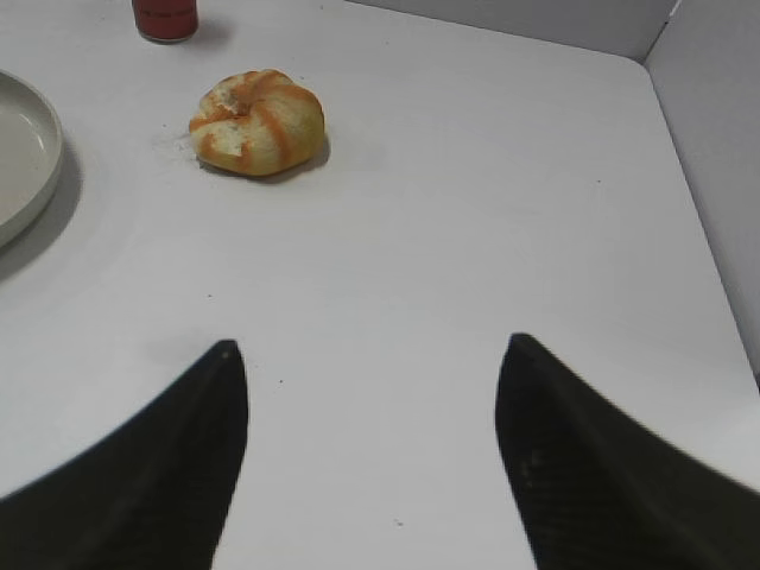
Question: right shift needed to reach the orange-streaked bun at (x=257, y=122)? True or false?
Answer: false

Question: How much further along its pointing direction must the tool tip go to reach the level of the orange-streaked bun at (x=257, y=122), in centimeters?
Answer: 32.8 centimeters

